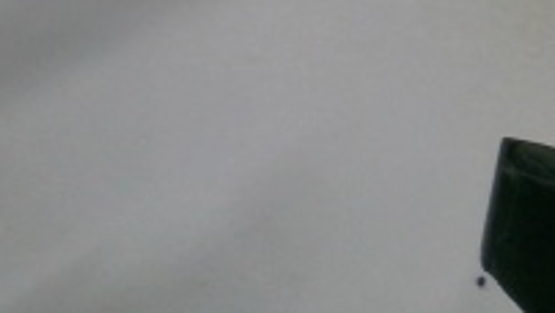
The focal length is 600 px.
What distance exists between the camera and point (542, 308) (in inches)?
3.60

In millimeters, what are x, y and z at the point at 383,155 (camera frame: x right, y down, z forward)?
(27, -1, 171)

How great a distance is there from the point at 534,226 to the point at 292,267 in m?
0.064

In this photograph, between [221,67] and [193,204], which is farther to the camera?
[221,67]

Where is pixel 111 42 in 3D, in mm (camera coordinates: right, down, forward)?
(-49, -34, 171)

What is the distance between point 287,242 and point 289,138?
0.032m

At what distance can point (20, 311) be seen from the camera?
0.121 m

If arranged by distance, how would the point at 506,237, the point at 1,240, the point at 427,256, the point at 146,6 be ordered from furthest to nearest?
the point at 146,6 → the point at 427,256 → the point at 1,240 → the point at 506,237

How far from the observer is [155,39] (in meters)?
0.175

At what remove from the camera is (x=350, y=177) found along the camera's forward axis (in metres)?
0.163

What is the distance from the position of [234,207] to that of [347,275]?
1.21 inches

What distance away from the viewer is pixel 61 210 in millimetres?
136

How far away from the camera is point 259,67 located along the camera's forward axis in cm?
17.9

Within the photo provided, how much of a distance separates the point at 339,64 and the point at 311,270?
0.228 ft

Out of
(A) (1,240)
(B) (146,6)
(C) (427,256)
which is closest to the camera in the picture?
(A) (1,240)

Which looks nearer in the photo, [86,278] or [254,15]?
[86,278]

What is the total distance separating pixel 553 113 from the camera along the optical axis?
196mm

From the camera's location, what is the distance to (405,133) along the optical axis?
177 mm

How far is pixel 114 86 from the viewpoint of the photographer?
0.530ft

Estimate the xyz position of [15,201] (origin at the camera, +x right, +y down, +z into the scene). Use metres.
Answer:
(-0.062, 0.011, 0.134)

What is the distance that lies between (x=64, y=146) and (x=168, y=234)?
0.036m

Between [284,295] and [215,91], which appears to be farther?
[215,91]

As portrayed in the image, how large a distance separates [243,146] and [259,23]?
0.049m
